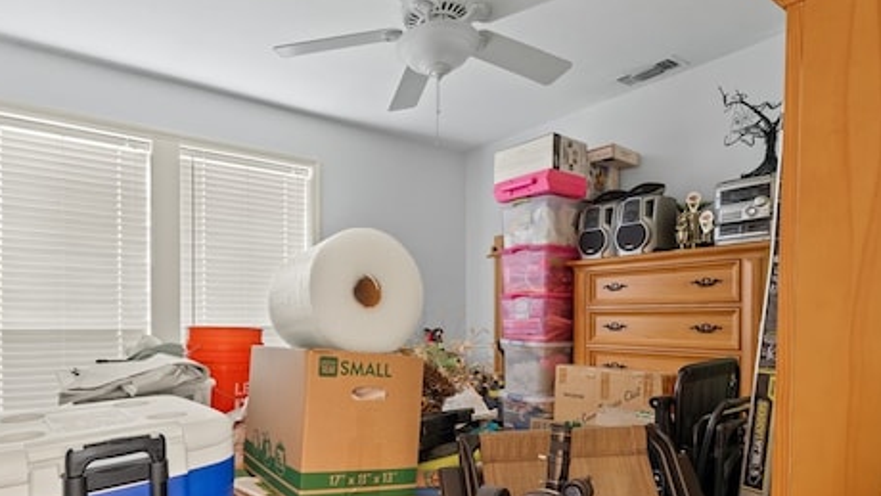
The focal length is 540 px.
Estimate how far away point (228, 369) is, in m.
1.975
